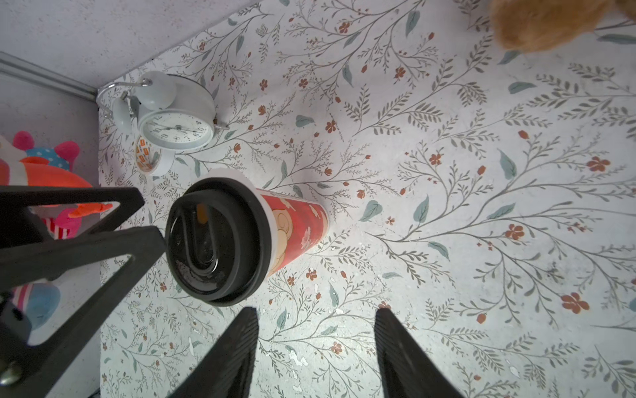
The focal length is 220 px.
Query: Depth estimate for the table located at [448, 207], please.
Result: 26.2 cm
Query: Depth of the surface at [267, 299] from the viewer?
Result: 35.3 cm
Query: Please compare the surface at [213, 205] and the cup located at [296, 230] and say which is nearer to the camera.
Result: The surface at [213, 205]
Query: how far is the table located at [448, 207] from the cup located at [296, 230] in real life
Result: 18.4 cm
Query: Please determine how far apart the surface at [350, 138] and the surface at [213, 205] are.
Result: 21.4 cm
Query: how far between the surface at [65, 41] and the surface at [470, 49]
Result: 74.4 cm
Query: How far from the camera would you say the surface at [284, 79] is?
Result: 35.7 cm
